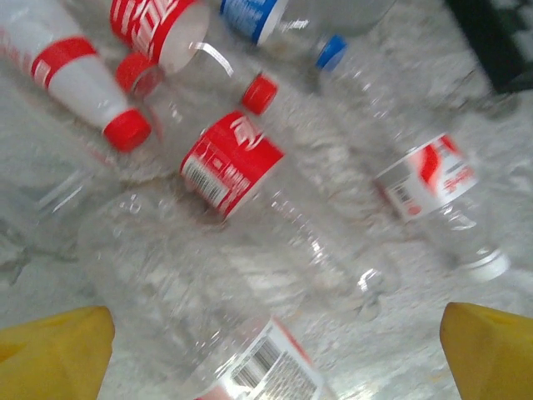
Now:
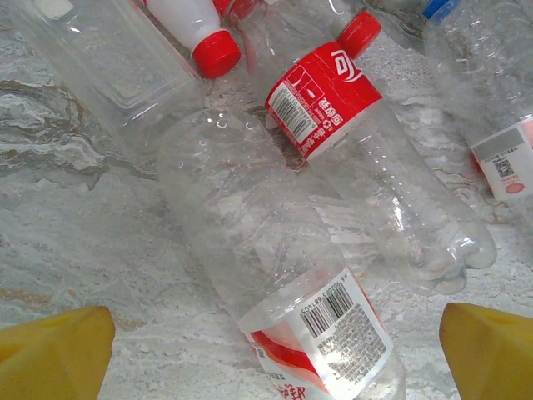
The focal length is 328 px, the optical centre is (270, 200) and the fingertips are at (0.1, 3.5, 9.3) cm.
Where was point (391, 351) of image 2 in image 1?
[322, 387]
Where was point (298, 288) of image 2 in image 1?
[226, 352]
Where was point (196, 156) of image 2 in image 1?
[114, 243]
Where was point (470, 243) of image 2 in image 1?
[377, 273]
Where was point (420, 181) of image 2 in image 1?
[328, 224]
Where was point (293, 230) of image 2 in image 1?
[215, 297]
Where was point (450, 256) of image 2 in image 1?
[362, 288]
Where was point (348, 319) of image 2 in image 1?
[277, 369]
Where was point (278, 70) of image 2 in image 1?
[186, 143]
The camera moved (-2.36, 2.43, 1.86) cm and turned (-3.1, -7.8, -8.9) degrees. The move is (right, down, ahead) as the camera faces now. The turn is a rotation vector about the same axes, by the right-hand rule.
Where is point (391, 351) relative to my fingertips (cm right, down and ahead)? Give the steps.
Same point in image 1: (322, 387)
Lens distortion: small
With the camera's turn undone = (322, 387) rotated by (3.1, 7.8, 8.9) degrees = (338, 378)
Parallax in x = 338 - 391 = -53 px
Pixels from centre = 338 - 270 = 68 px
Depth = (focal length * move right - pixels from centre * move ahead) / parallax = (328 * (-2.36) - 68 * 1.86) / (-53) = (-774.08 - 126.48) / (-53) = -900.56 / (-53) = 17.0 cm
Right of the camera = (x - centre x) * depth / focal length = (391 - 270) * 17.0 / 328 = 6.3 cm
Down from the camera = (y - centre y) * depth / focal length = (351 - 200) * 17.0 / 328 = 7.8 cm
Offset = (right, down, depth) - fingertips = (6.3, 7.8, 17.0) - (0.1, 3.5, 9.3) = (6.2, 4.3, 7.7) cm
Is that point where the fingertips would close? no
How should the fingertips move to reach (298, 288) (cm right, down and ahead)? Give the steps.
Same point in image 1: (226, 352)
Lens distortion: small
With the camera's turn undone = (226, 352) rotated by (3.1, 7.8, 8.9) degrees = (250, 324)
Parallax in x = 250 - 298 = -48 px
Pixels from centre = 250 - 270 = -20 px
Depth = (focal length * move right - pixels from centre * move ahead) / parallax = (328 * (-2.36) - (-20) * 1.86) / (-48) = (-774.08 - (-37.2)) / (-48) = -736.88 / (-48) = 15.4 cm
Right of the camera = (x - centre x) * depth / focal length = (298 - 270) * 15.4 / 328 = 1.3 cm
Down from the camera = (y - centre y) * depth / focal length = (288 - 200) * 15.4 / 328 = 4.1 cm
Offset = (right, down, depth) - fingertips = (1.3, 4.1, 15.4) - (0.1, 3.5, 9.3) = (1.2, 0.6, 6.1) cm
Is that point where the fingertips would close? no
